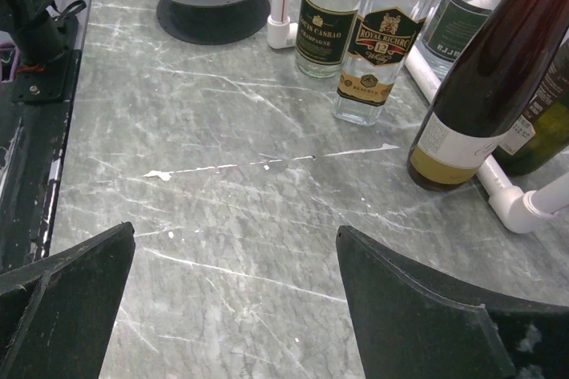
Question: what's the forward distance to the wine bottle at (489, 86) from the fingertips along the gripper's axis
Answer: 18.1 centimetres

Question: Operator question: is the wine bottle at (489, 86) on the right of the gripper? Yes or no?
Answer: Yes

